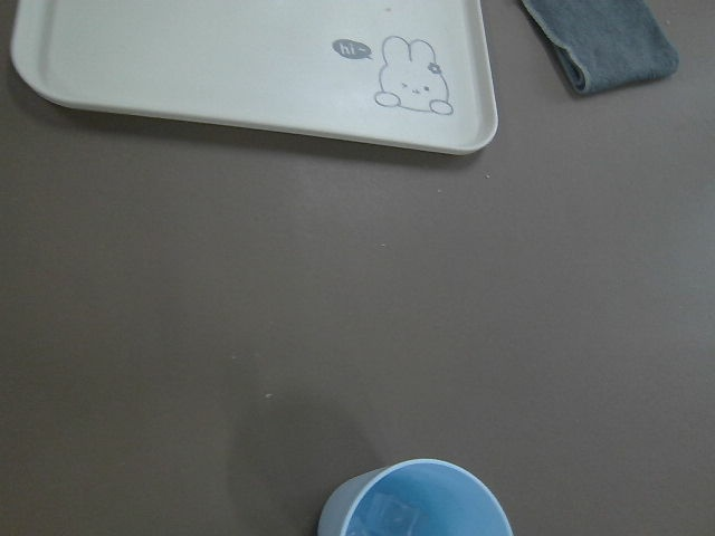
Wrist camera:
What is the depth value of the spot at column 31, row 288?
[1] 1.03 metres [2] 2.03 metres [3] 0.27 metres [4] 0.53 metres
3
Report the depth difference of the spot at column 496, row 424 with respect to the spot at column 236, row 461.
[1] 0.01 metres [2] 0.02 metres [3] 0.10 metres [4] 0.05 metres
4
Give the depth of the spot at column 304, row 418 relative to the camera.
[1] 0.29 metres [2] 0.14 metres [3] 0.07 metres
1
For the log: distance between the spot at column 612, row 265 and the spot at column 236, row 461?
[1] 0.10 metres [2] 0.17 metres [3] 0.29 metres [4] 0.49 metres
3
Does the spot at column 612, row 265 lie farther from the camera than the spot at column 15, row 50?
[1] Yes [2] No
1
